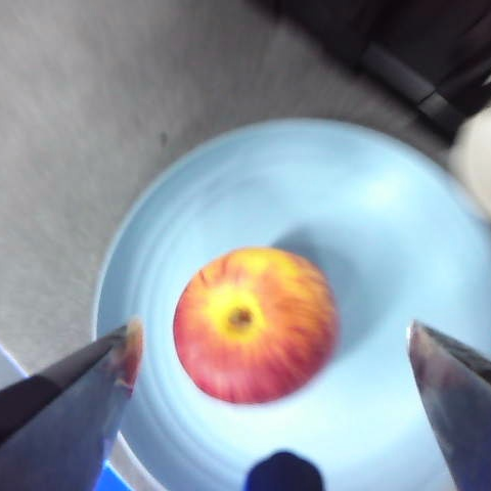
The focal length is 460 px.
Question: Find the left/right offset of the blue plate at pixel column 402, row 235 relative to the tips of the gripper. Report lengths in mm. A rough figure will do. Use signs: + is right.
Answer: +64

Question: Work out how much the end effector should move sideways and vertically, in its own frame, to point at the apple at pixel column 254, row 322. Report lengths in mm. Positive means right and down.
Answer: [-9, +22]

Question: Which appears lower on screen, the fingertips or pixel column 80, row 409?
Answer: pixel column 80, row 409

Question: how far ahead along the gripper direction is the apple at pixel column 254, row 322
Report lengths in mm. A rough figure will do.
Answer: 43

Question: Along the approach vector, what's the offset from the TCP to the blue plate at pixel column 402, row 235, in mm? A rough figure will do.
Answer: 105

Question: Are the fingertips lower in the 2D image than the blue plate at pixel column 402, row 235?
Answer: yes

